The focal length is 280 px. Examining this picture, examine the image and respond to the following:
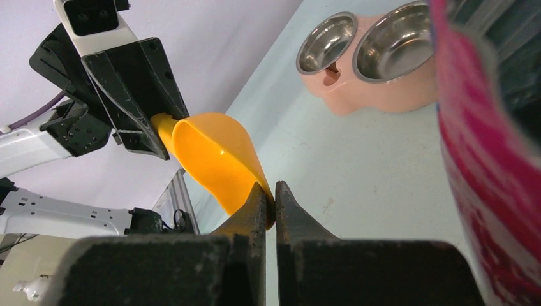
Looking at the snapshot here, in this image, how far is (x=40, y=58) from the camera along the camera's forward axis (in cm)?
31.3

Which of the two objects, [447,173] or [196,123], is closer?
[196,123]

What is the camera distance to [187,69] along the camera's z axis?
0.753m

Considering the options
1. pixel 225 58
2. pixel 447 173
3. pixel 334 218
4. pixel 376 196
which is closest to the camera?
pixel 447 173

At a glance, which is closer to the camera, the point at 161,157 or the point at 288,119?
the point at 161,157

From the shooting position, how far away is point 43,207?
18.41 inches

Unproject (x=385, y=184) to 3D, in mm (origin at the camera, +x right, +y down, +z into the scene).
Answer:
(147, 41, 357)

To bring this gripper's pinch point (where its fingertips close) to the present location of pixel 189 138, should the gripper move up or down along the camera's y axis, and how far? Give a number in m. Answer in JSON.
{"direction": "up", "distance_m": 0.029}

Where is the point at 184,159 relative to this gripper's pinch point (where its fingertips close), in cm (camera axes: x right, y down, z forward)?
(-6.6, -1.3, 5.6)

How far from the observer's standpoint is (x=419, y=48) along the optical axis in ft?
1.314

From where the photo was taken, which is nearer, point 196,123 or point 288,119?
point 196,123

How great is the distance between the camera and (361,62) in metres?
0.423

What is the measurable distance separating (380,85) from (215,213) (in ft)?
1.433

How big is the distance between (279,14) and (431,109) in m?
0.578

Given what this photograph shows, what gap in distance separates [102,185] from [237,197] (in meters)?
0.788

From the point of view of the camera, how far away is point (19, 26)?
57.7 cm

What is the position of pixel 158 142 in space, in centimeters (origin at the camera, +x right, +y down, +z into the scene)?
(-10.4, -1.0, 24.9)

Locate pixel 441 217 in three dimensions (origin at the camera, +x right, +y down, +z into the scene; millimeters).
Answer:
(182, 69, 294)

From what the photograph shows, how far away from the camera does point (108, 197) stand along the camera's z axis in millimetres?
834

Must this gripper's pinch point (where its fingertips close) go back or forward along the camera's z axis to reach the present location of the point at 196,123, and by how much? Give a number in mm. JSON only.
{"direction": "forward", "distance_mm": 23}

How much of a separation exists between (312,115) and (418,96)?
204 mm

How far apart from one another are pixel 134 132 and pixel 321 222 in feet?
0.902

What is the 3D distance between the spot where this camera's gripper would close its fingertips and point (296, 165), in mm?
347

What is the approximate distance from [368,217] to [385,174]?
61 millimetres

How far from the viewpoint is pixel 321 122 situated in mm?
497

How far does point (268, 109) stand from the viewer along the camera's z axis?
648 millimetres

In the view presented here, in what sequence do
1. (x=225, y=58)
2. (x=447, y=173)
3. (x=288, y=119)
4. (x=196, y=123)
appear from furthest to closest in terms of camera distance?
1. (x=225, y=58)
2. (x=288, y=119)
3. (x=447, y=173)
4. (x=196, y=123)
